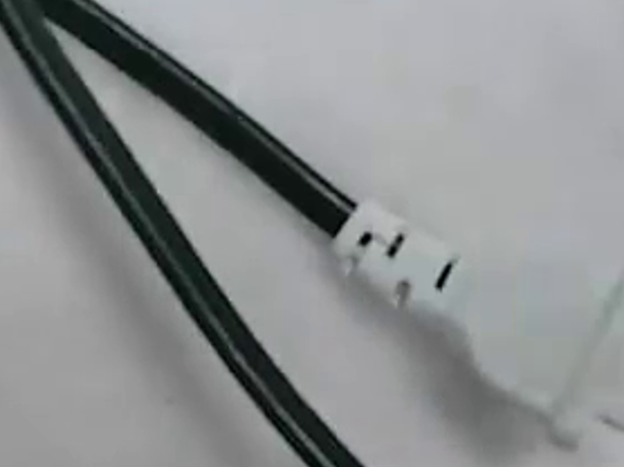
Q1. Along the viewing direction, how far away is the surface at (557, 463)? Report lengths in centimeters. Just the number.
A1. 14.9

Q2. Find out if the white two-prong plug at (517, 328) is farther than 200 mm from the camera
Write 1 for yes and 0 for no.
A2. 0

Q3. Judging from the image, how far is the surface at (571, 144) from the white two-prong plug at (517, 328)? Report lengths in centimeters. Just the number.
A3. 2.6

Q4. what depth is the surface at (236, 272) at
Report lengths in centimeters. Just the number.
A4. 14.4

